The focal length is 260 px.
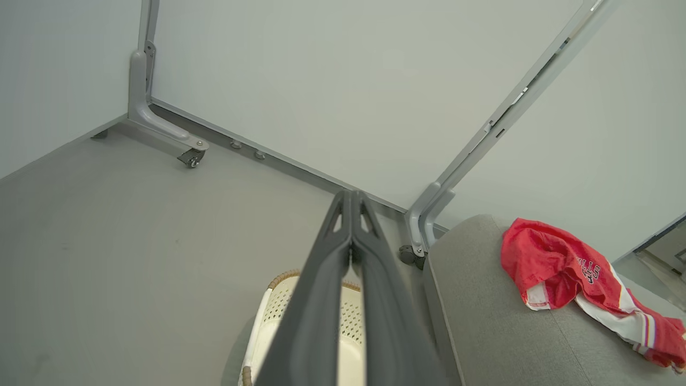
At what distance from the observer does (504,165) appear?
897mm

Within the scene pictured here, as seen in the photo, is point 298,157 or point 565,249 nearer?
point 565,249

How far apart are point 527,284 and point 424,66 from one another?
582 mm

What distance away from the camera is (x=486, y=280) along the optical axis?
57.7cm

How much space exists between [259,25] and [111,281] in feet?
2.174

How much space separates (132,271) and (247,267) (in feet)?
0.733

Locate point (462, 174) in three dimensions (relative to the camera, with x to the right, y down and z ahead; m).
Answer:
(0.417, -0.034, 0.921)

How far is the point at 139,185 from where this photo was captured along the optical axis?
0.643 meters

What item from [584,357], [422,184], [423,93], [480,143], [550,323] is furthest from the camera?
[422,184]

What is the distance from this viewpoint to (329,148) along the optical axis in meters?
0.871

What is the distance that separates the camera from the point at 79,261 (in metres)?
0.465

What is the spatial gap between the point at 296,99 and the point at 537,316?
0.769m

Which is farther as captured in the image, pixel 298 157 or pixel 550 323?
pixel 298 157

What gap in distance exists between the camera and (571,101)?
76.6cm

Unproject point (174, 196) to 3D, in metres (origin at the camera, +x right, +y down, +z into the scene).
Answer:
(-0.433, 0.032, 0.666)

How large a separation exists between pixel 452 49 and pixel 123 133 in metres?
0.949

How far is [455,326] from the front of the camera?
0.592m

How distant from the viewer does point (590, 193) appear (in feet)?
3.114

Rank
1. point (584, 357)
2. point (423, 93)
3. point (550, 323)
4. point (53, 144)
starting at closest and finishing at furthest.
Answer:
point (584, 357)
point (550, 323)
point (53, 144)
point (423, 93)

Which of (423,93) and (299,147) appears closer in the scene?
(423,93)

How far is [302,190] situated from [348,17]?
540 mm

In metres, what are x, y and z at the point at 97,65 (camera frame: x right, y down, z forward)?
(-0.506, -0.244, 0.514)

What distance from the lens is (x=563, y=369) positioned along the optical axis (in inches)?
15.63
